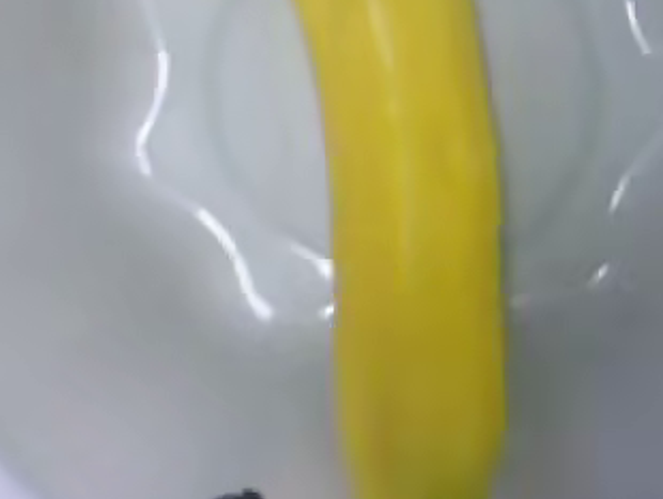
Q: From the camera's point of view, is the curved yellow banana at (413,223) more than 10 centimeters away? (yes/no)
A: Yes.
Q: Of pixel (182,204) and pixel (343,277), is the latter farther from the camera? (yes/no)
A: No.
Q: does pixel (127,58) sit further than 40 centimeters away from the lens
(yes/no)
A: No.
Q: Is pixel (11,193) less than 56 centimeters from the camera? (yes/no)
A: Yes.
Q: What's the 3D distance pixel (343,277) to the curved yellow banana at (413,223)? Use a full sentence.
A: The Euclidean distance from pixel (343,277) to the curved yellow banana at (413,223) measures 1.9 centimeters.
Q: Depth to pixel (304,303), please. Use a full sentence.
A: The range from the camera to pixel (304,303) is 24.8 centimeters.
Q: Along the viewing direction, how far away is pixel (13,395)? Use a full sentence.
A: Pixel (13,395) appears at a camera distance of 21.8 centimeters.
